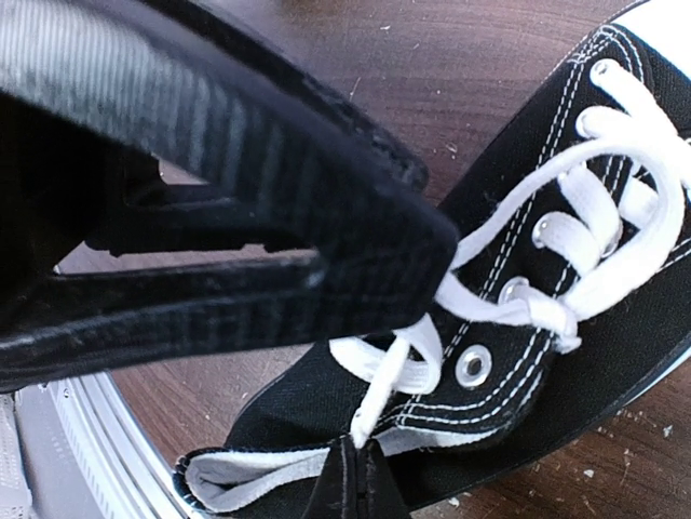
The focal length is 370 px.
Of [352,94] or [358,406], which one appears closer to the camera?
[358,406]

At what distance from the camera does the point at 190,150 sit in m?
0.034

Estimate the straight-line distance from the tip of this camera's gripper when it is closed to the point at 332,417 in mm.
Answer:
13

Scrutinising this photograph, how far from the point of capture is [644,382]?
67 mm

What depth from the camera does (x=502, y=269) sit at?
0.084 metres

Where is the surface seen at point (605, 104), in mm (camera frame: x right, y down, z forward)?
(66, -39, 73)

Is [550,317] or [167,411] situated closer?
[550,317]

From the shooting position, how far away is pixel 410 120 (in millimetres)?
149

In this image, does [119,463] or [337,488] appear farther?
[119,463]

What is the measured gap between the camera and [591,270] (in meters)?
0.063

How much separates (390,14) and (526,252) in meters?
0.163

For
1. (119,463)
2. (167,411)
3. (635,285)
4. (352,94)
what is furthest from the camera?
(119,463)

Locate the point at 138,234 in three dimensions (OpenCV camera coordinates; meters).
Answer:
(-0.047, -0.005, 0.072)

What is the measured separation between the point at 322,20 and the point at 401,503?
244mm

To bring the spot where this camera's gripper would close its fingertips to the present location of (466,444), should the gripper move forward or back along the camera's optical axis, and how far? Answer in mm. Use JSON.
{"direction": "back", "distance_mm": 20}

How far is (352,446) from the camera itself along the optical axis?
8.5 cm

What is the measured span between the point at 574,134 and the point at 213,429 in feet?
0.661

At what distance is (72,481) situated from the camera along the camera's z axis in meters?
0.261

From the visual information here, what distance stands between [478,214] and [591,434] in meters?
0.079

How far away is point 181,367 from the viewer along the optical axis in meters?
0.193

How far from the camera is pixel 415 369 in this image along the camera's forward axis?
0.276 feet

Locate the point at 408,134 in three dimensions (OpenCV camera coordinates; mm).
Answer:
(24, -52, 149)

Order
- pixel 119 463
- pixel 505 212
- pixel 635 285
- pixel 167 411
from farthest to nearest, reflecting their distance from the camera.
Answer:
pixel 119 463, pixel 167 411, pixel 505 212, pixel 635 285

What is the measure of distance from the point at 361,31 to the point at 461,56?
67 millimetres

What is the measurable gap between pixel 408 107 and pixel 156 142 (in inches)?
5.46

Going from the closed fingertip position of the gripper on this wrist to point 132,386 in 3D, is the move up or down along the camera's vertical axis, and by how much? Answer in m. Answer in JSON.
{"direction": "down", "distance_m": 0.038}

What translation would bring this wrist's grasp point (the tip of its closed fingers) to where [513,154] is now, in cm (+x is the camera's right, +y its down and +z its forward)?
(4.3, -8.3, 0.0)
